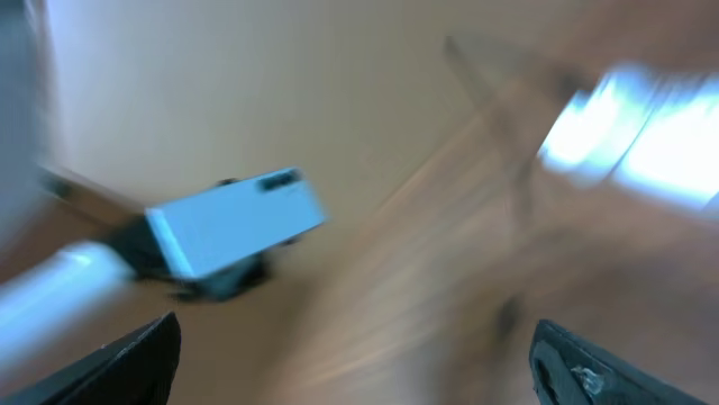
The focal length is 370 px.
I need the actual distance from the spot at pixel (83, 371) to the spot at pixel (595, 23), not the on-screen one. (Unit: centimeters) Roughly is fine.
My estimate is 53 cm.
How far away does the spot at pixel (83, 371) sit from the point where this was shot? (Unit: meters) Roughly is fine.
The spot at pixel (83, 371) sits about 0.06 m away.
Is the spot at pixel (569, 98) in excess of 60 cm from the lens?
no
